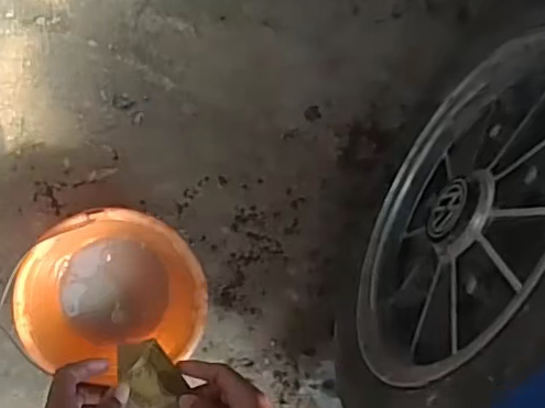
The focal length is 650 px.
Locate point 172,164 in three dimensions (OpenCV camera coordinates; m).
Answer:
(-0.152, -0.059, 0.983)

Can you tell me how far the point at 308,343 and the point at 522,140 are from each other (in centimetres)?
42.9

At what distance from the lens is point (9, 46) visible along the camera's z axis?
3.051ft

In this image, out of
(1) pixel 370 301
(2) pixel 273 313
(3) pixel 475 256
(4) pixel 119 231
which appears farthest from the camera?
(2) pixel 273 313

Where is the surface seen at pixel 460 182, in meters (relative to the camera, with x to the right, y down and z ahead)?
(0.201, -0.021, 0.780)

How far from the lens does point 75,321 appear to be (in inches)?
34.82

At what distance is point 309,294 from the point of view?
3.361 feet

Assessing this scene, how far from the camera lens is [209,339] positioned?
3.263ft

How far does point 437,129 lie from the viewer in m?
0.94

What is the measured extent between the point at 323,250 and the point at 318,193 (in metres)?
0.09

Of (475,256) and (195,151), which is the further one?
(195,151)

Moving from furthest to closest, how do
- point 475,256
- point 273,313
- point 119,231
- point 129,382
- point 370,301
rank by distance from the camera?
point 273,313, point 370,301, point 119,231, point 475,256, point 129,382

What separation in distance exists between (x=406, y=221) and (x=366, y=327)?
0.17 m

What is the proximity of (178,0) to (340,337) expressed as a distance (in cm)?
52.6

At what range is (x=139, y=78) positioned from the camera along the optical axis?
3.186 ft

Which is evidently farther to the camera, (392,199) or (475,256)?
(392,199)

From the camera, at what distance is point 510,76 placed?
0.84 meters

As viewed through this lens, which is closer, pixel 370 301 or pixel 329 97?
pixel 370 301

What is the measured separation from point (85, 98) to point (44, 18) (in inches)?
4.97

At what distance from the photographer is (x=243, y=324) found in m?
1.00

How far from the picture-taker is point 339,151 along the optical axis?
1.05 meters

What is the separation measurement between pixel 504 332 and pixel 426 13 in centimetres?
57.2

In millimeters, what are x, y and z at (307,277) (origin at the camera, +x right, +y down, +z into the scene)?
(50, 116, 1026)
